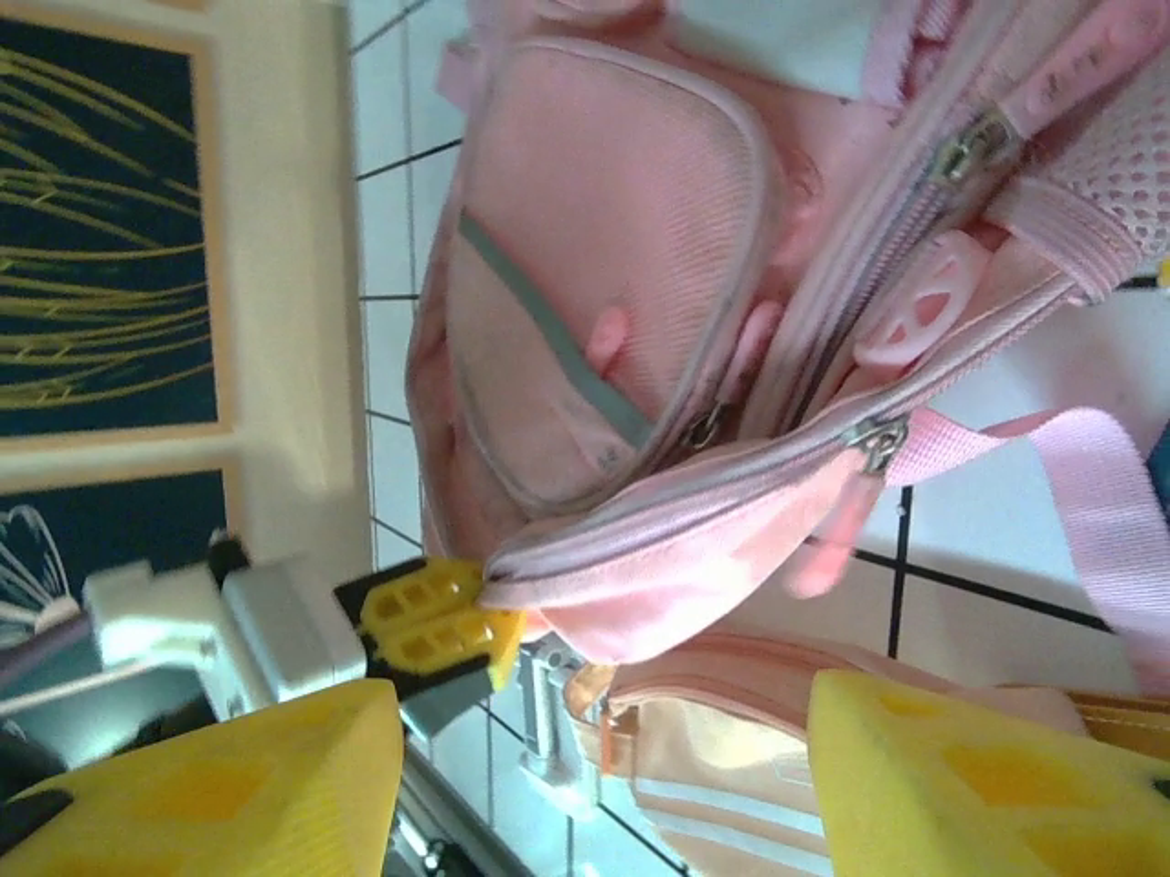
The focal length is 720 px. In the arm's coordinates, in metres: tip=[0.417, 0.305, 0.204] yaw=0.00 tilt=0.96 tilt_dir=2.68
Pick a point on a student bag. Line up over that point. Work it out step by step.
Student bag: pixel (606, 236)
Going straight down, the gripper lands at: (1103, 522)
Error right in the picture ≈ -0.124 m
Error up in the picture ≈ 0.093 m
Picture right, in the arm's axes = (cos(yaw), sin(yaw)) = (cos(0.00), sin(0.00)) = (1.000, 0.000)
Picture up, in the arm's axes = (-sin(yaw), cos(yaw)) = (0.000, 1.000)
Move = error right · picture right + error up · picture up = -0.124 · (1.000, 0.000) + 0.093 · (0.000, 1.000) = (-0.124, 0.093) m
New position = tip + move = (0.417, 0.305) + (-0.124, 0.093) = (0.293, 0.398) m
Length of the move = √((-0.124)² + 0.093²) = 0.155 m
Lined up before moving (within 0.02 m)? 0.155 ≥ 0.02, so no
